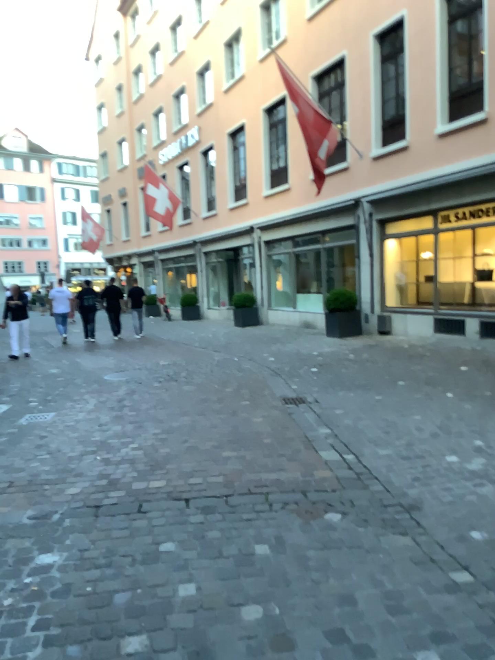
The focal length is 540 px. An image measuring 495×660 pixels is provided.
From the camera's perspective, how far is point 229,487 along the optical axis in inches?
138

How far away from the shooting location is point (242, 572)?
245cm

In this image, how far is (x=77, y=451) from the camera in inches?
175

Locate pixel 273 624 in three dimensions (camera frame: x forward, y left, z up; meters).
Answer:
(2.09, -0.10, -1.16)

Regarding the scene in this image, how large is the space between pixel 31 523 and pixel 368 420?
9.63 ft

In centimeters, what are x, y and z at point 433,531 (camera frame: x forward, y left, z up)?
(284, -98, -109)

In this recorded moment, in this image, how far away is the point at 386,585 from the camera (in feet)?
7.70

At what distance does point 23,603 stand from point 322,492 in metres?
1.82

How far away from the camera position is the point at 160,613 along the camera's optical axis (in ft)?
7.07

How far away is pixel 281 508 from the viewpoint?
125 inches

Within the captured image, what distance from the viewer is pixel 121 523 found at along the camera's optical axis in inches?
119

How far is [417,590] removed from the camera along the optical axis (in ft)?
7.58

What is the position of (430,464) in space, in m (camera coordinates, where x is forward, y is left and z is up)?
(3.81, -1.30, -1.00)

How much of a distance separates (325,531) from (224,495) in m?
0.75

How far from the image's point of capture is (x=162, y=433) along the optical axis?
482 centimetres
